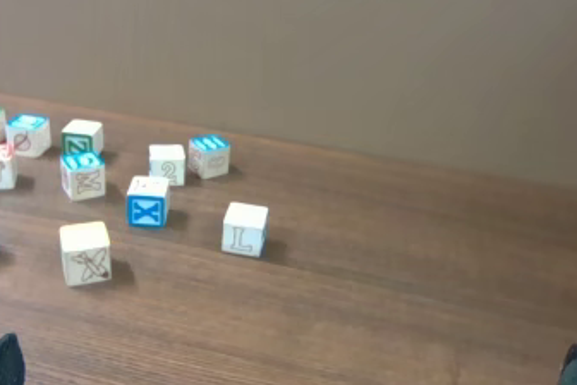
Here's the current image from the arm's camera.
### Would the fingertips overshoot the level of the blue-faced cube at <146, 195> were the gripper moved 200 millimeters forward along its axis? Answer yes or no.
no

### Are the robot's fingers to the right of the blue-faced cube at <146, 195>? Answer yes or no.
yes

